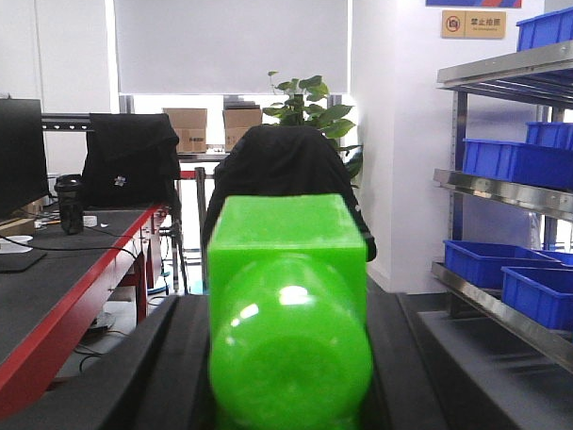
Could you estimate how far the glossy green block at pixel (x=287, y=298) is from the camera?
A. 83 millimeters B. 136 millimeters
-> A
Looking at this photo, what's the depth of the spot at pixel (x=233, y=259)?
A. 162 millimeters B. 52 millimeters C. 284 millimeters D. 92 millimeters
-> D
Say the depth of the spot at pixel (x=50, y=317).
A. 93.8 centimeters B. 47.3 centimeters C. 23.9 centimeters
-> A
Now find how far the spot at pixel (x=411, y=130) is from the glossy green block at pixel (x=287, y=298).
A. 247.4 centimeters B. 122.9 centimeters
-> A
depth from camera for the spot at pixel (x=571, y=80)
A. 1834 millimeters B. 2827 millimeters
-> A
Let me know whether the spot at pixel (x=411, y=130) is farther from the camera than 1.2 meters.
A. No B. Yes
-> B
